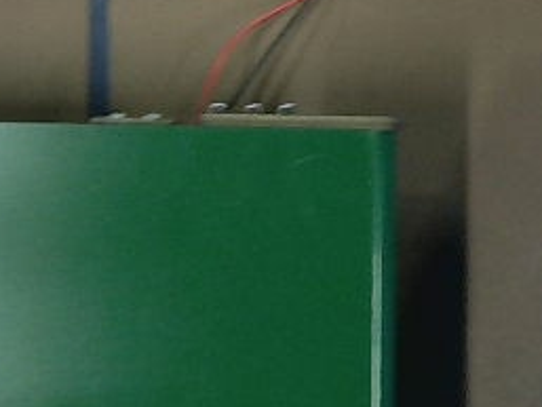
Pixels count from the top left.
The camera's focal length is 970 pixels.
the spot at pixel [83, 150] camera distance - 402 millimetres
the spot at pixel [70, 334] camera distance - 406 millimetres
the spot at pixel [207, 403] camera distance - 402 millimetres
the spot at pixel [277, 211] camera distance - 397 millimetres
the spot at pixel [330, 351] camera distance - 398 millimetres
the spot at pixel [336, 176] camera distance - 395 millimetres
